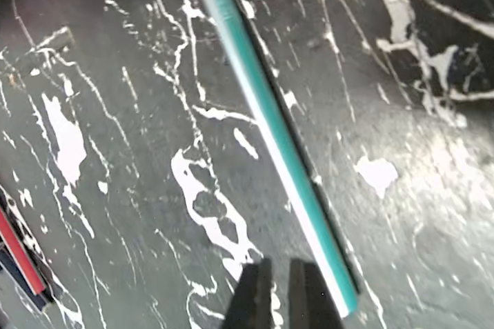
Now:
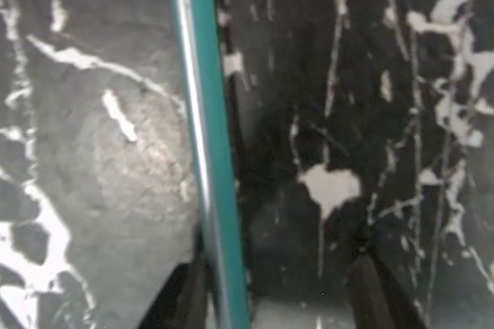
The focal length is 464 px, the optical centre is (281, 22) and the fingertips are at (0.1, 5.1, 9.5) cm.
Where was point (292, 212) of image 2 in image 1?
[359, 195]
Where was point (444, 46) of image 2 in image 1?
[409, 57]
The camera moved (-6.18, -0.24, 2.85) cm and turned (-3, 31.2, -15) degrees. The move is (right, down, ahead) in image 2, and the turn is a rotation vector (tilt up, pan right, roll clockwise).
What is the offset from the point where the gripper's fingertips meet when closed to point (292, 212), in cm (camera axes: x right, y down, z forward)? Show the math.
In image 1: (359, 195)
Lens distortion: small
With the camera's turn undone = (359, 195) rotated by (3, -31.2, 15) degrees = (51, 161)
Disparity in x = 51 − 292 = -241 px
Pixels from centre = 51 − 281 = -230 px
Depth = (focal length × move right − pixels from centre × move ahead) ÷ disparity = (464 × (-6.18) − (-230) × 2.85) ÷ (-241) = (-2867.52 − (-655.5)) ÷ (-241) = -2212.02 ÷ (-241) = 9.2 cm
Right of the camera ≈ 0.2 cm
Down from the camera ≈ 3.5 cm
Offset = (right, down, depth) − fingertips = (0.2, 3.5, 9.2) − (0.1, 5.1, 9.5) = (0.1, -1.6, -0.3) cm
Would the fingertips close on that exact spot? maybe
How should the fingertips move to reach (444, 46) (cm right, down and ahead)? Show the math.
In image 1: (409, 57)
Lens distortion: small
With the camera's turn undone = (409, 57) rotated by (3, -31.2, 15) degrees = (142, 31)
Disparity in x = 142 − 444 = -302 px
Pixels from centre = 142 − 281 = -139 px
Depth = (focal length × move right − pixels from centre × move ahead) ÷ disparity = (464 × (-6.18) − (-139) × 2.85) ÷ (-302) = (-2867.52 − (-396.15)) ÷ (-302) = -2471.37 ÷ (-302) = 8.2 cm
Right of the camera = (x − centre x) × depth ÷ focal length = (444 − 281) × 8.2 ÷ 464 = 2.9 cm
Down from the camera = (y − centre y) × depth ÷ focal length = (46 − 22) × 8.2 ÷ 464 = 0.4 cm
Offset = (right, down, depth) − fingertips = (2.9, 0.4, 8.2) − (0.1, 5.1, 9.5) = (2.8, -4.7, -1.3) cm
Would the fingertips close on that exact spot? no
